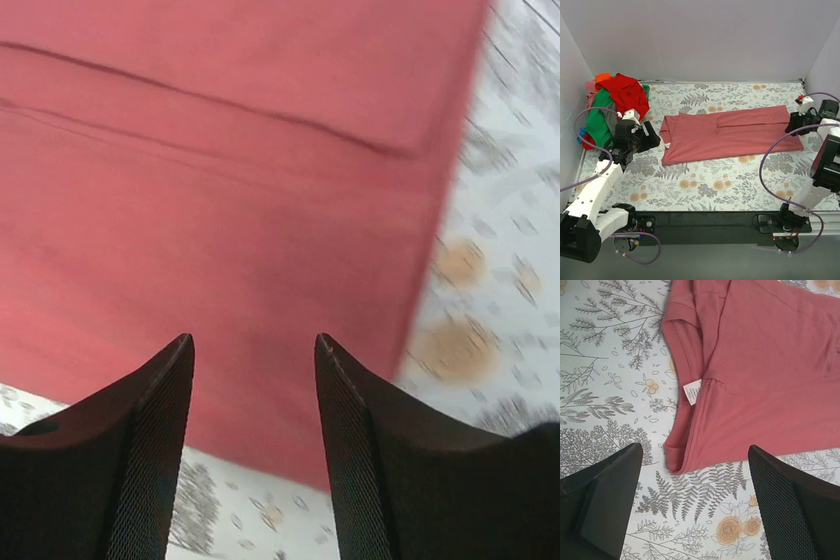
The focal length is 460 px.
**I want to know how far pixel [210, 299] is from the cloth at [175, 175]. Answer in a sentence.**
A string stretched from pixel [210, 299] to the cloth at [175, 175] would measure 6.0 cm.

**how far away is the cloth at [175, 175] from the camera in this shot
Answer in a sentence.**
In camera coordinates, the cloth at [175, 175] has a depth of 21.3 cm.

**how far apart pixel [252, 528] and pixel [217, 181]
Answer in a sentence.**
The straight-line distance between pixel [252, 528] and pixel [217, 181] is 16.9 cm.

